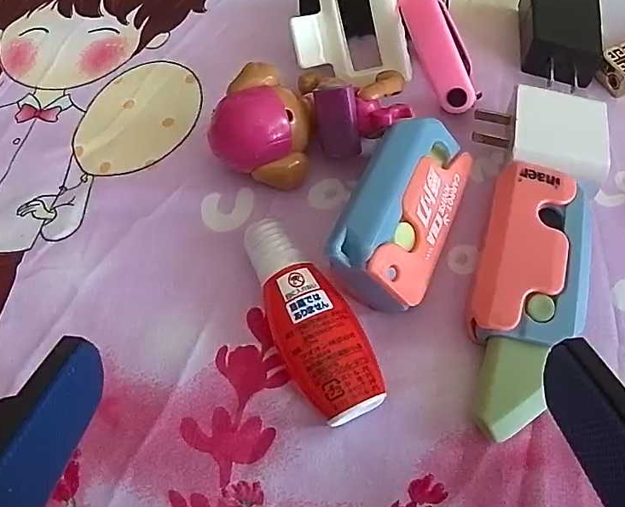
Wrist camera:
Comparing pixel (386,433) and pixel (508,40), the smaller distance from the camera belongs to pixel (386,433).
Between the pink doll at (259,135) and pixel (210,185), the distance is 3.7 cm.
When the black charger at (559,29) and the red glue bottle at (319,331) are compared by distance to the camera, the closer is the red glue bottle.
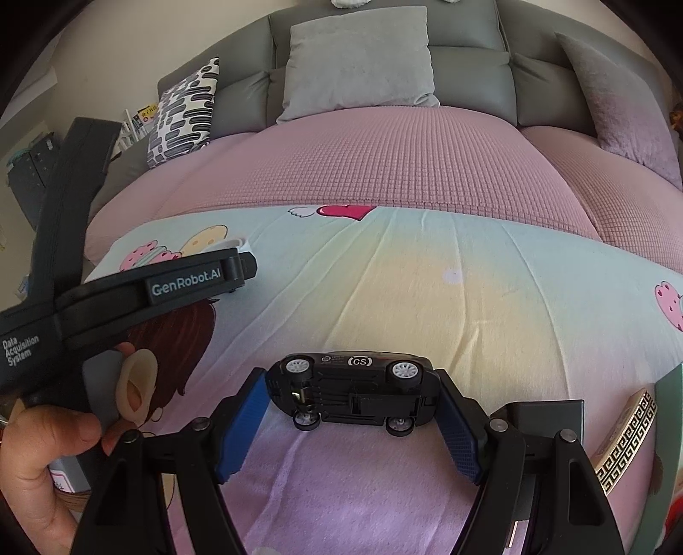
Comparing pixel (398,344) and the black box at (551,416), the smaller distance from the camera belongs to the black box at (551,416).
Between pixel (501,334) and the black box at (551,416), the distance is 5.9 cm.
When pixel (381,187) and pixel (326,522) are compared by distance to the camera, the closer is pixel (326,522).
